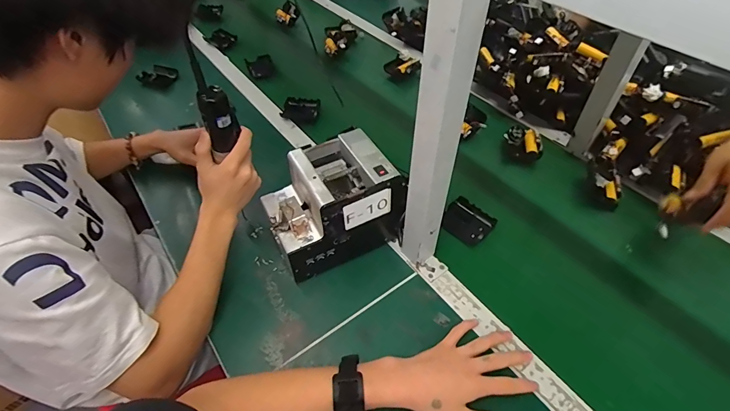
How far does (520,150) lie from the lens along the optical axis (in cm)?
76.9

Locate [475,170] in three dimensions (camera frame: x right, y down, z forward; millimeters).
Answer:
(227, -71, 794)

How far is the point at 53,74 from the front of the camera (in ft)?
1.348

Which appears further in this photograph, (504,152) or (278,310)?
(504,152)

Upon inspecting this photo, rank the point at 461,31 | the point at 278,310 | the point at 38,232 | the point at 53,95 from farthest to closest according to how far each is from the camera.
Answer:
the point at 278,310 → the point at 53,95 → the point at 38,232 → the point at 461,31

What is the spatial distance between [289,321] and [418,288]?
19.5cm

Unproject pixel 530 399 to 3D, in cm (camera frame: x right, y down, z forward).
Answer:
(20.2, 23.6, 47.1)

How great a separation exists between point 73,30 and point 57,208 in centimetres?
20.5

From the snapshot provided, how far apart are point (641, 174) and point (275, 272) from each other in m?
0.670

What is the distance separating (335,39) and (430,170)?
0.708m

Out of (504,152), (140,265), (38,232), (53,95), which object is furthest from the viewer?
(504,152)

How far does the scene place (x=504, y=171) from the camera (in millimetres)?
785

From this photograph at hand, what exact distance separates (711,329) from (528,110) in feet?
1.695

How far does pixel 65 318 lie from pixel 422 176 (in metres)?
0.414

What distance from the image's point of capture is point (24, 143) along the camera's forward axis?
1.469ft

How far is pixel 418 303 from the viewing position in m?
0.562

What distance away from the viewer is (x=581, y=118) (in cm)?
73.3

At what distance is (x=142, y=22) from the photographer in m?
0.442

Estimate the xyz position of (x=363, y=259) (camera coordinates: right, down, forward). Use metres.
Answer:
(-0.002, 0.086, 0.616)

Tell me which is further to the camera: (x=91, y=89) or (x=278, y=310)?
(x=278, y=310)

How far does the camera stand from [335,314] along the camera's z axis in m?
0.553

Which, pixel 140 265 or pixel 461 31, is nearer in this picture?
pixel 461 31

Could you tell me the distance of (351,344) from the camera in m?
0.519
